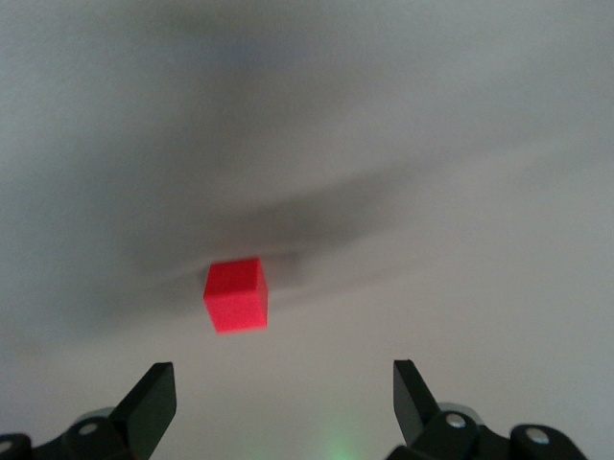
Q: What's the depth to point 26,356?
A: 0.315 m
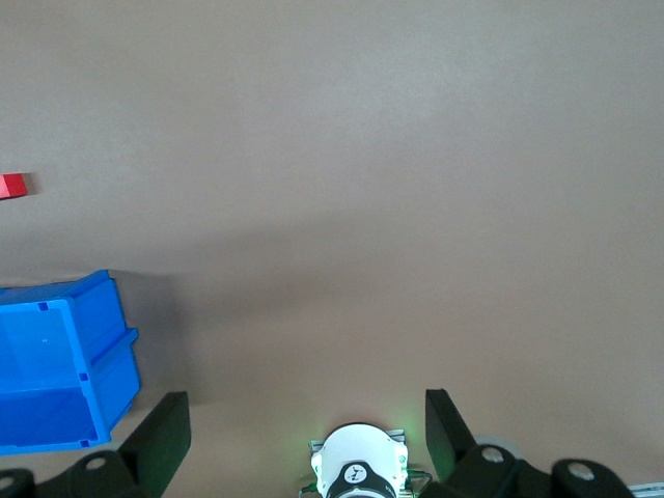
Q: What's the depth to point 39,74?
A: 0.631 m
